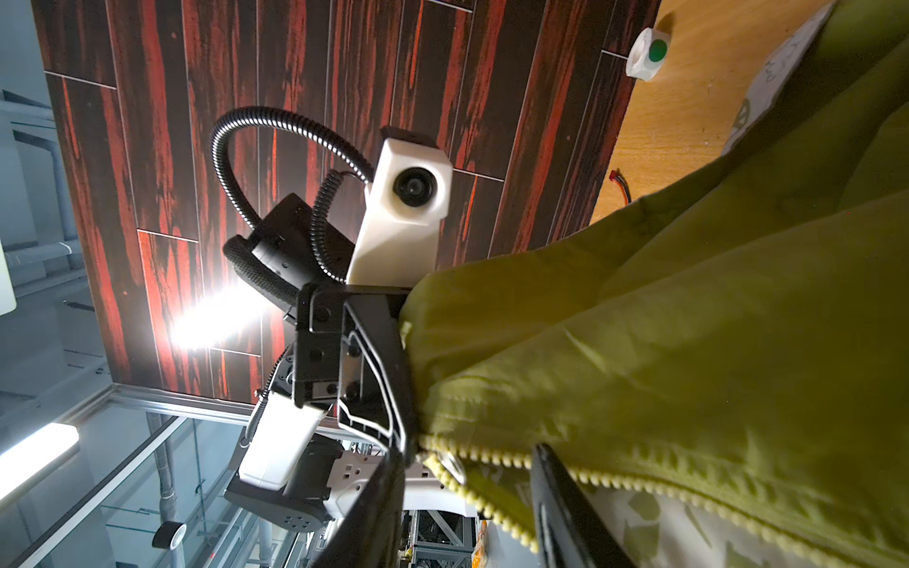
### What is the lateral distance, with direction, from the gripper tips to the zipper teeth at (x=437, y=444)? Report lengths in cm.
left by 0.8

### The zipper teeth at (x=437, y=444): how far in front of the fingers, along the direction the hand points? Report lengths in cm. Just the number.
0.8

